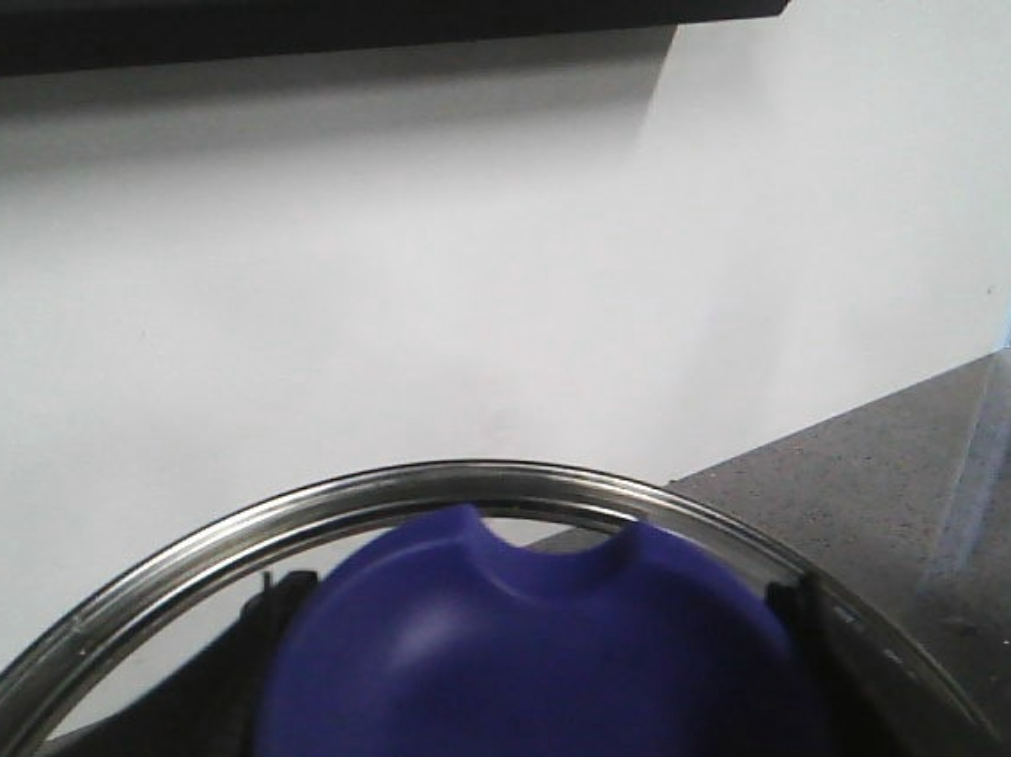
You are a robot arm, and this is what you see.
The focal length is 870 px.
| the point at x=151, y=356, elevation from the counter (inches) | 7.0 |
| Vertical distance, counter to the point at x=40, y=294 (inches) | 8.4 |
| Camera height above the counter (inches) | 13.9 |
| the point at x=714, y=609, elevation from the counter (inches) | 11.2 |
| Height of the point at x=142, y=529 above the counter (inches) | 3.8 |
